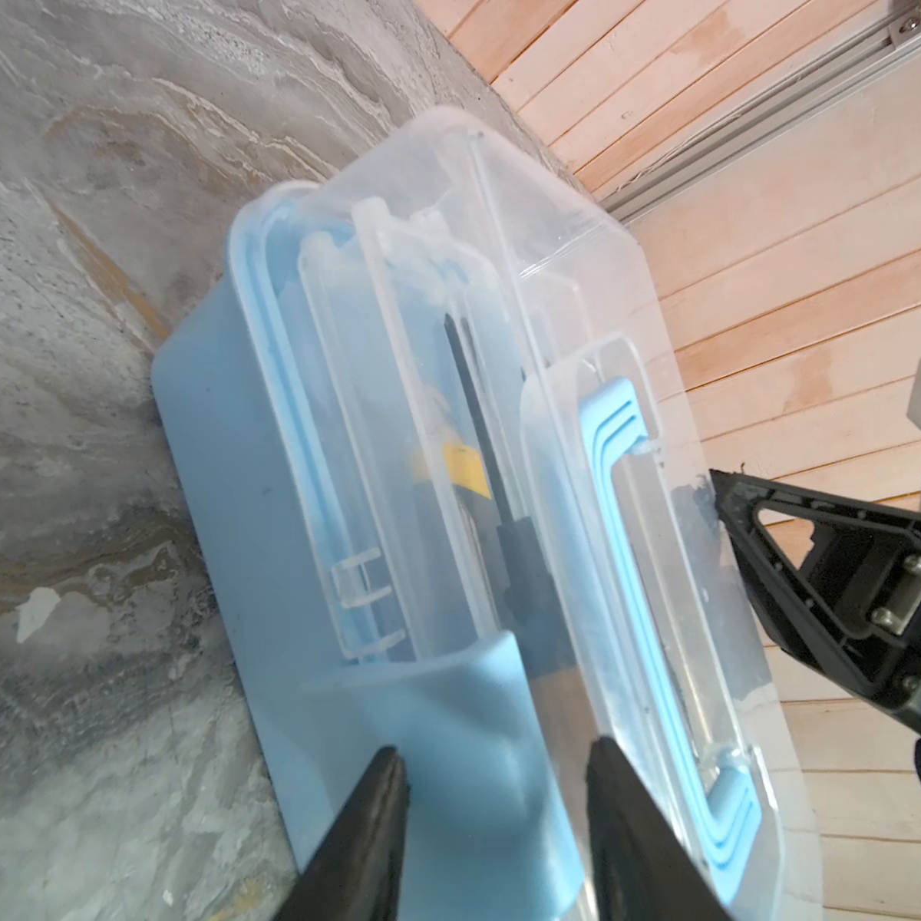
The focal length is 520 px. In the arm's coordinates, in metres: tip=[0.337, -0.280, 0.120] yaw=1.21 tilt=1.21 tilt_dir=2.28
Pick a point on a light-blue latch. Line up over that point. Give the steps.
Light-blue latch: pixel (459, 700)
Spot straight below the gripper: (492, 774)
Error right in the picture ≈ -0.012 m
Error up in the picture ≈ 0.012 m
Picture right, in the arm's axes = (cos(yaw), sin(yaw)) = (cos(1.21), sin(1.21)) = (0.353, 0.936)
Picture up, in the arm's axes = (-sin(yaw), cos(yaw)) = (-0.936, 0.353)
Move = error right × picture right + error up × picture up = -0.012 × (0.353, 0.936) + 0.012 × (-0.936, 0.353) = (-0.015, -0.007) m
Target = tip + move = (0.337, -0.280) + (-0.015, -0.007) = (0.322, -0.287) m
Distance to move = √((-0.015)² + (-0.007)²) = 0.017 m
Lined up before moving (within 0.02 m)? 0.017 < 0.02, so yes
